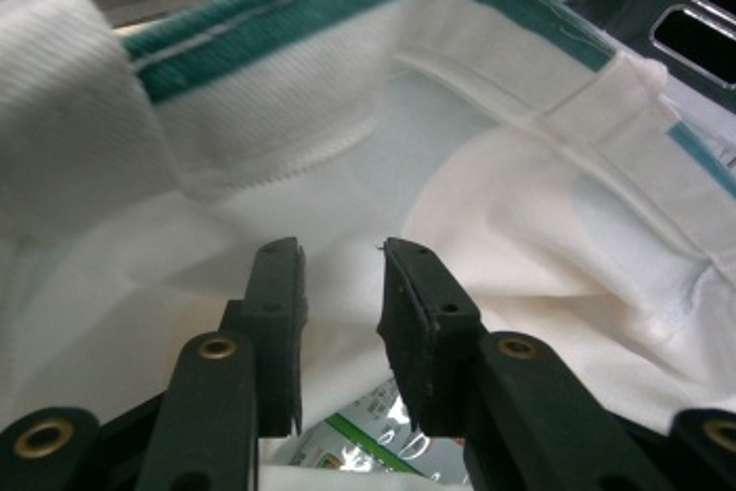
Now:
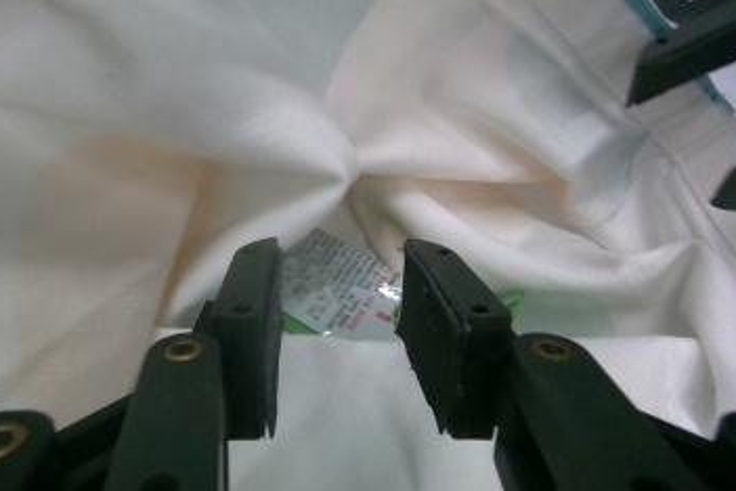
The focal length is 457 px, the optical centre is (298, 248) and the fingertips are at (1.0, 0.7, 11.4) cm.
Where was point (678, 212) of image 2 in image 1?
out of view
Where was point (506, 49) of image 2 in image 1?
[571, 185]
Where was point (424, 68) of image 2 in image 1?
[492, 198]
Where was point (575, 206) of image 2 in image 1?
[635, 324]
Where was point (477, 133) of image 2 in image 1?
[539, 253]
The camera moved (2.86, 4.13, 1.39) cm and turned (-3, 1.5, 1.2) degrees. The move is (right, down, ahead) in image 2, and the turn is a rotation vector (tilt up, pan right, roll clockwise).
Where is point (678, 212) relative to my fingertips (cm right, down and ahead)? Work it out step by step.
Same point in image 1: out of view, so can't triangulate
Depth by eye ~ 19.5 cm
Right of the camera ~ 16.4 cm
Down from the camera ~ -1.5 cm
From the fingertips = (right, down, depth) - fingertips = (16.4, -1.5, 19.5) - (1.0, 0.7, 11.4) = (15.4, -2.2, 8.1) cm
Between the fingers? no
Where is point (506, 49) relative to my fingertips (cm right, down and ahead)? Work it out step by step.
Same point in image 1: (571, 185)
Lens distortion: small
Corrected for the turn = (571, 185) rotated by (3, -1.5, -1.2) degrees = (556, 156)
Shift in y = 156 - 49 = 107 px
Pixels from centre = 156 - 248 = -92 px
Depth = (focal length * move down - pixels from centre * move ahead) / shift = (457 * 4.13 - (-92) * 1.39) / 107 = (1887.41 - (-127.88)) / 107 = 2015.29 / 107 = 18.8 cm
Right of the camera = (x - centre x) * depth / focal length = (506 - 298) * 18.8 / 457 = 8.6 cm
Down from the camera = (y - centre y) * depth / focal length = (49 - 248) * 18.8 / 457 = -8.2 cm
From the fingertips = (right, down, depth) - fingertips = (8.6, -8.2, 18.8) - (1.0, 0.7, 11.4) = (7.6, -8.9, 7.4) cm
Between the fingers? no
